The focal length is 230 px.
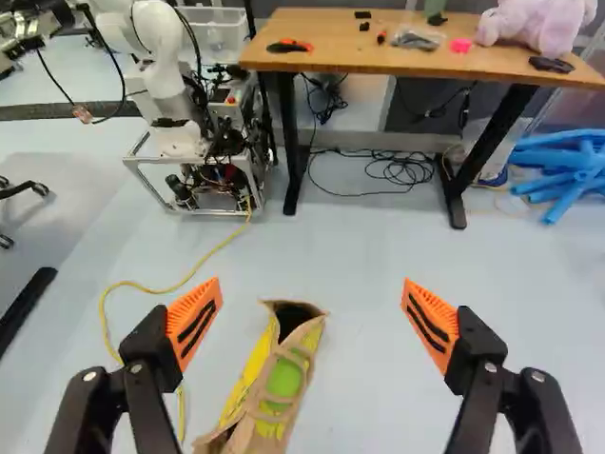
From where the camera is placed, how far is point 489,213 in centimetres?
114.7

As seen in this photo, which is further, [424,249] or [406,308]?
[424,249]

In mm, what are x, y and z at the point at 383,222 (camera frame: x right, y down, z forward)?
(418, -21, 1146)

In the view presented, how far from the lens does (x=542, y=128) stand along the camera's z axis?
1257 mm

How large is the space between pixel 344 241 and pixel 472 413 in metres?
1.02

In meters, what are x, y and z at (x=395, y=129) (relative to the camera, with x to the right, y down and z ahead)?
(0.536, -0.553, 1.309)

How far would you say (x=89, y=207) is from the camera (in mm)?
1354

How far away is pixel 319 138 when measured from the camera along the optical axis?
55.34 inches

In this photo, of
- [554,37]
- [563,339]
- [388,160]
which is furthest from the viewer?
[388,160]

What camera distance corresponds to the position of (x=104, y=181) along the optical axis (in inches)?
58.49

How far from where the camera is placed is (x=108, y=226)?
1.25 metres

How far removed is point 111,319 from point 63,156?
1.48 m

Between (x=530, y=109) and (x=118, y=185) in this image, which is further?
(x=118, y=185)

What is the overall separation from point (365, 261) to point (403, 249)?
194 mm

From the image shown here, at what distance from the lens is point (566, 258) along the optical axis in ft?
3.23

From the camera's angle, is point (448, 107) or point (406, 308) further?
point (448, 107)

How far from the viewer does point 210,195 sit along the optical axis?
1206 millimetres

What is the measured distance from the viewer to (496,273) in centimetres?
95.8

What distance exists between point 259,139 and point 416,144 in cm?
94.2

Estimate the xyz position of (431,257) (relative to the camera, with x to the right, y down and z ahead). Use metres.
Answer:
(0.598, 0.143, 1.020)

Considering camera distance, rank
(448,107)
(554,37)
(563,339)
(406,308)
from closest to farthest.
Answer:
(406,308), (554,37), (563,339), (448,107)

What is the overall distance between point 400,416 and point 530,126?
1.63 m

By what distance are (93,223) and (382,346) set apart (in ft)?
5.21
